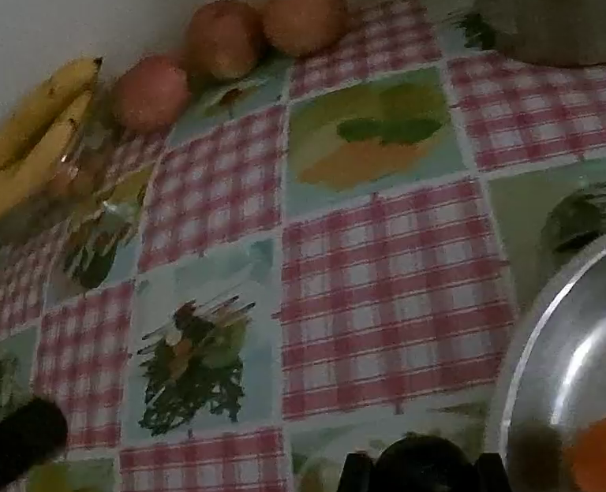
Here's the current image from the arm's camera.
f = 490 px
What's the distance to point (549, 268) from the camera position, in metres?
0.218

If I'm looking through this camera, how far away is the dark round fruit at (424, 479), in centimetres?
10.0

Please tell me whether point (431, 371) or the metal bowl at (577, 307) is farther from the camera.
point (431, 371)

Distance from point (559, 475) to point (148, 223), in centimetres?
33.2

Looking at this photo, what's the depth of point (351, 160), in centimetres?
31.2

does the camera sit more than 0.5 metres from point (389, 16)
No.

